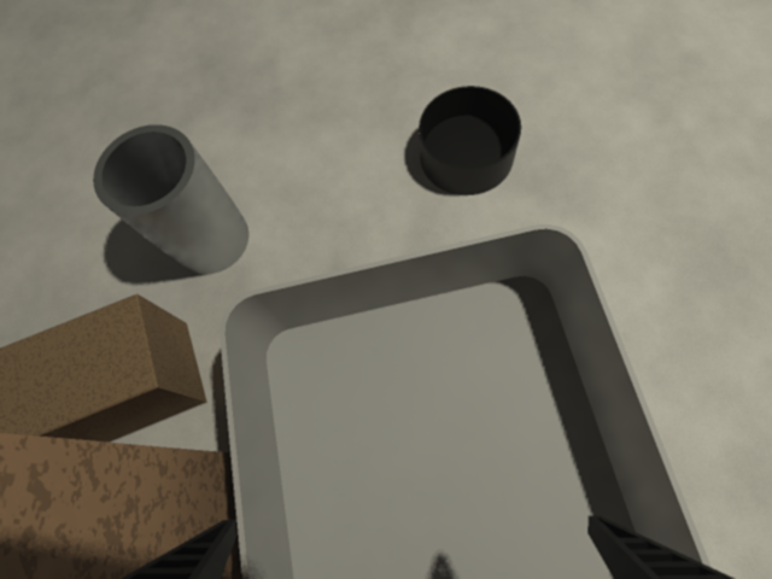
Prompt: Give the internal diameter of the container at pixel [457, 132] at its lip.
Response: approx. 5.6 cm

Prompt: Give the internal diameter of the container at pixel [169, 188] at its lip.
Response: approx. 4.2 cm

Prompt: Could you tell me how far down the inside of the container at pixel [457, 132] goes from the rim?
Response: approx. 2.5 cm

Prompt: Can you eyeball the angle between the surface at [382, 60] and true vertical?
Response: approx. 90°

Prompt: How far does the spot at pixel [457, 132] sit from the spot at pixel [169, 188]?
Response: approx. 17.9 cm

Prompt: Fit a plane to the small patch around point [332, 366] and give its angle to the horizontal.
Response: approx. 0°

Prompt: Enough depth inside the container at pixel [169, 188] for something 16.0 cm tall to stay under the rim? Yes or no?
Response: no

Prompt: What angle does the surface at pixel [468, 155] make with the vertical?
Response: approx. 90°

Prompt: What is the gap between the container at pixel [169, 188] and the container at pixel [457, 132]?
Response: approx. 11.4 cm

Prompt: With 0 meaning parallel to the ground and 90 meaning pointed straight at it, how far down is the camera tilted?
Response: approx. 69°

